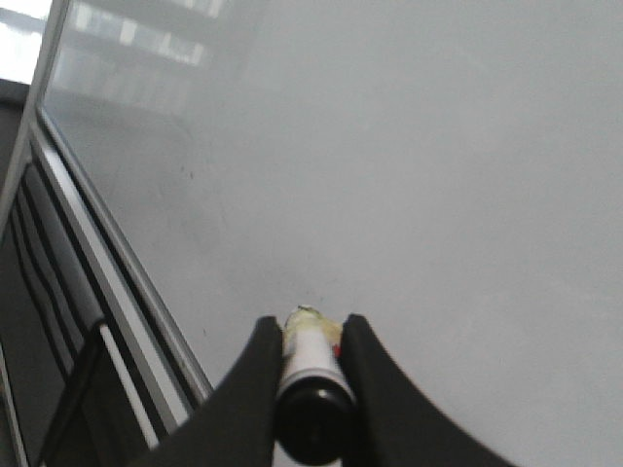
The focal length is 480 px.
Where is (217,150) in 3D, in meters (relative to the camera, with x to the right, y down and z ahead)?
(-0.083, -0.062, 0.407)

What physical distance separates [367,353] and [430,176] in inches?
7.23

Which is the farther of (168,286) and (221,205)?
(168,286)

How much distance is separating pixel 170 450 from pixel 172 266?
0.396 metres

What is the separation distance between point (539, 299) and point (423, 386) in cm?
7.8

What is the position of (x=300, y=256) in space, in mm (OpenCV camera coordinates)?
(-10, 23, 327)

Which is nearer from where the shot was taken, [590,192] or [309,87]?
[590,192]

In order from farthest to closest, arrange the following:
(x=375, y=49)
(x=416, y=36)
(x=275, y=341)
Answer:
(x=375, y=49) → (x=416, y=36) → (x=275, y=341)

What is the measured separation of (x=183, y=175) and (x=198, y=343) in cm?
15.3

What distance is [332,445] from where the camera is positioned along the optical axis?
0.279 feet

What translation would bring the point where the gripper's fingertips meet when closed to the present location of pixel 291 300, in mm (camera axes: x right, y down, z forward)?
(-17, 22, 213)

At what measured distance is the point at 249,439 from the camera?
0.067 meters

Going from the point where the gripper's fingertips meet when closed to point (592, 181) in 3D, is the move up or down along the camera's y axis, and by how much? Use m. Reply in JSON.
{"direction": "up", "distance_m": 0.050}

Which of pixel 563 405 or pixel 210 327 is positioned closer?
pixel 563 405

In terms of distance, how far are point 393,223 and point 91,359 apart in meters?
0.445

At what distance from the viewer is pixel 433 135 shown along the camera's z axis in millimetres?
261

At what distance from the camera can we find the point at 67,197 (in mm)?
625

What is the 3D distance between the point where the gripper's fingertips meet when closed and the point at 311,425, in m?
0.032

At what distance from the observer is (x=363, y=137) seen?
0.969 ft

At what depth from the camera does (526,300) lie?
22.2 centimetres

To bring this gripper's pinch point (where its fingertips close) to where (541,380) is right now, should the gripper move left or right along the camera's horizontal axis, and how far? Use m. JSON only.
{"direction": "right", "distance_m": 0.100}

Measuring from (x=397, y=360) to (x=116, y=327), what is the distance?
36.7 cm

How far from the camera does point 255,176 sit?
36.8 cm

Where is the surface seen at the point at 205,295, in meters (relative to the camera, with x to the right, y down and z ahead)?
(-0.093, 0.061, 0.404)

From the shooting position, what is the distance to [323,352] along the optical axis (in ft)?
0.328

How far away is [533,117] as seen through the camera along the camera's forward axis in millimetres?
224

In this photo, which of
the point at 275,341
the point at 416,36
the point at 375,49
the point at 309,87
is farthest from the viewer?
the point at 309,87
